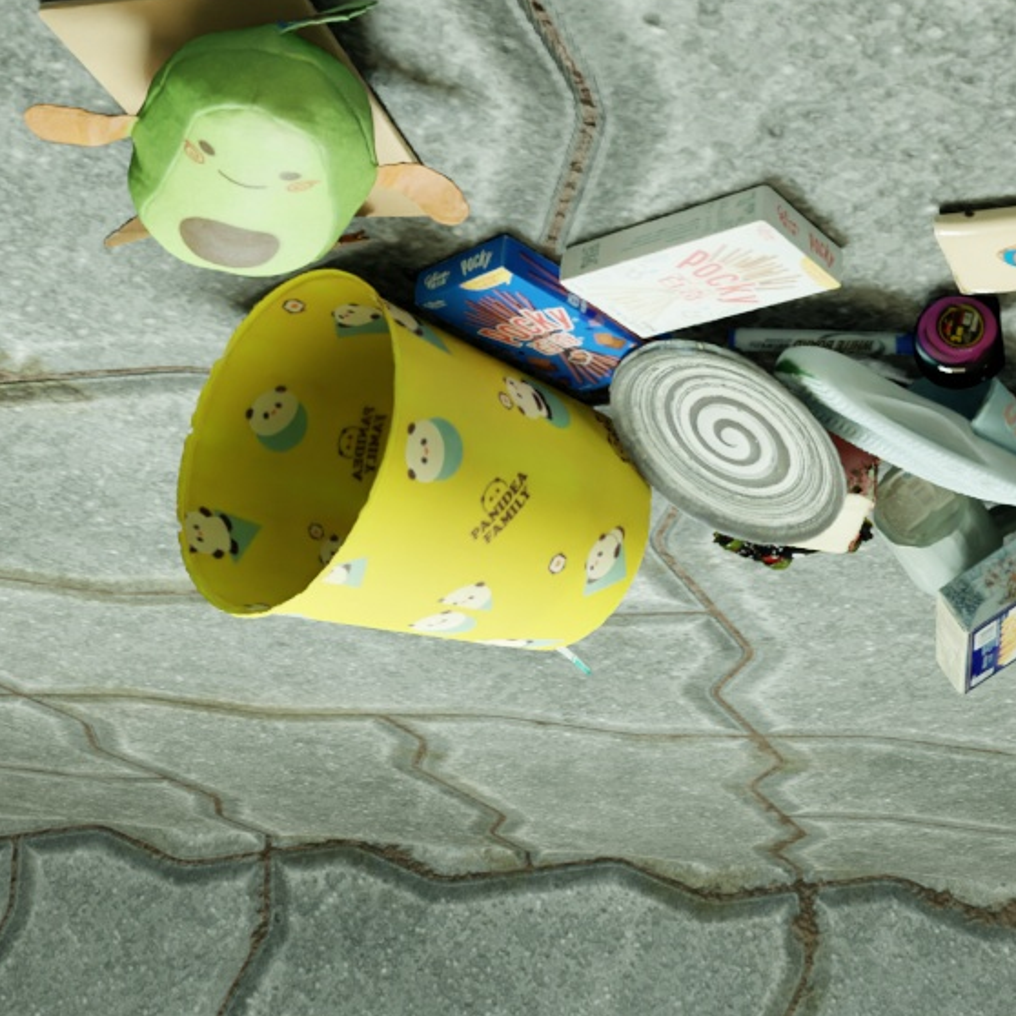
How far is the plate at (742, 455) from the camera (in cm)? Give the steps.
Opposite edges: (615, 368), (837, 515)
Real size across the line of sight ≈ 17.9 cm
Size in the image = √((837 − 615)² + (515 − 368)²) = 266 px
Focal length ≈ 1670 px
Distance = focal length × real size / size in the image = 1670 × 17.9 / 266 = 112.4 cm
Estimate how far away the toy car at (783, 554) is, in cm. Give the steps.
Opposite edges: (714, 543), (872, 531)
Real size across the line of sight ≈ 13.2 cm
Size in the image = √((872 − 714)² + (543 − 531)²) = 158 px
Distance = focal length × real size / size in the image = 1670 × 13.2 / 158 = 139.5 cm
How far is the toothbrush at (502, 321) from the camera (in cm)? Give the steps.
Opposite edges: (420, 270), (608, 387)
Real size across the line of sight ≈ 15.1 cm
Size in the image = √((608 − 420)² + (387 − 270)²) = 221 px
Distance = focal length × real size / size in the image = 1670 × 15.1 / 221 = 114.1 cm
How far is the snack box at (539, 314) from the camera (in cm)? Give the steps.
Opposite edges: (419, 272), (608, 387)
Real size across the line of sight ≈ 14.6 cm
Size in the image = √((608 − 419)² + (387 − 272)²) = 221 px
Distance = focal length × real size / size in the image = 1670 × 14.6 / 221 = 110.3 cm
